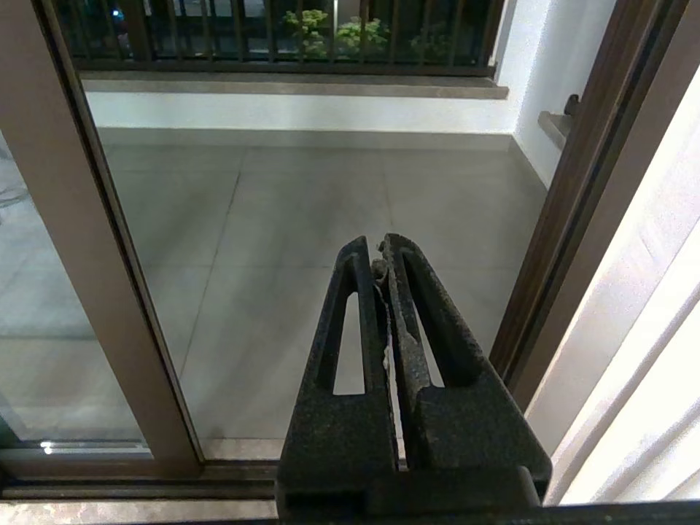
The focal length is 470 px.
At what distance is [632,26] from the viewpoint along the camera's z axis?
40.9 centimetres

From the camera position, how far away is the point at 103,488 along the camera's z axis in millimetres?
936

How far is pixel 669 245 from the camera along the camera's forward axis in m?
0.42

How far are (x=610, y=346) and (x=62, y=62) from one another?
624mm

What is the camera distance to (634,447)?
52.8 cm

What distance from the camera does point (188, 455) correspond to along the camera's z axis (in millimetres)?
893

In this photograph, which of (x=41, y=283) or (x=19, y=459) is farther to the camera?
(x=19, y=459)

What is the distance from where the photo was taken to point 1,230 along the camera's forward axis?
55.3 cm

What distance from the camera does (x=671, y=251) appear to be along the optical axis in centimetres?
41.9

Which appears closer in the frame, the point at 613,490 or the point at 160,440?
the point at 613,490

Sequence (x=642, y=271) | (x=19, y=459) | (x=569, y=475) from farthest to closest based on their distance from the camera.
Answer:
(x=19, y=459) → (x=569, y=475) → (x=642, y=271)

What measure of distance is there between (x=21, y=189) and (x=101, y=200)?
89 mm

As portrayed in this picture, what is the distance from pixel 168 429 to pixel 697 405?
2.564ft

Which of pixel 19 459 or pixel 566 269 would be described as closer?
pixel 566 269

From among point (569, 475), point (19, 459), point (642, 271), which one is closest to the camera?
point (642, 271)

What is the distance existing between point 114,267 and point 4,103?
21.6 centimetres

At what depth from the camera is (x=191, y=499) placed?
0.93m

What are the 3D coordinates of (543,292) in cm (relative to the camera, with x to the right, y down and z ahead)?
(25.1, 3.9, 61.3)

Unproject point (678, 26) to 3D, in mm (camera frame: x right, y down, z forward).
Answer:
(259, -186, 373)

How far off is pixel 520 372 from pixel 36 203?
66.9 cm

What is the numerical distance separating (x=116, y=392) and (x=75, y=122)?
499 millimetres

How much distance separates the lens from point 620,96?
1.430 feet

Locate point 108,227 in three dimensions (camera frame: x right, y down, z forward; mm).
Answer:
(-284, -40, 543)
